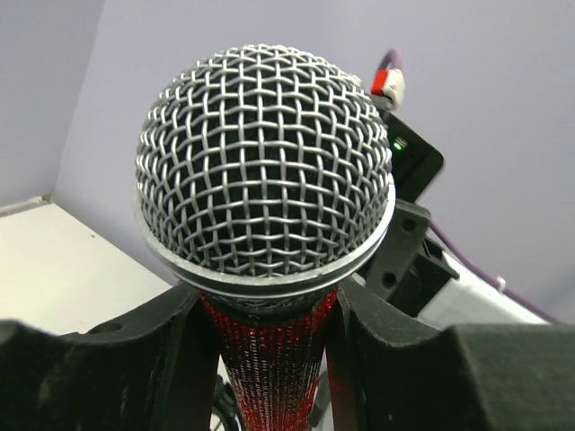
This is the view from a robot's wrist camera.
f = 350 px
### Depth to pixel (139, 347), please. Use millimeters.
~62 millimeters

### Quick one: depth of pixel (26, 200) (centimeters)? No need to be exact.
~75 centimeters

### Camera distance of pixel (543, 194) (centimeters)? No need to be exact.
~58 centimeters

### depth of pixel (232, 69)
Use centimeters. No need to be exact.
~7 centimeters

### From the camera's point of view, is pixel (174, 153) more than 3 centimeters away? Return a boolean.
True

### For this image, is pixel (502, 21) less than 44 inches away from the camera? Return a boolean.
True

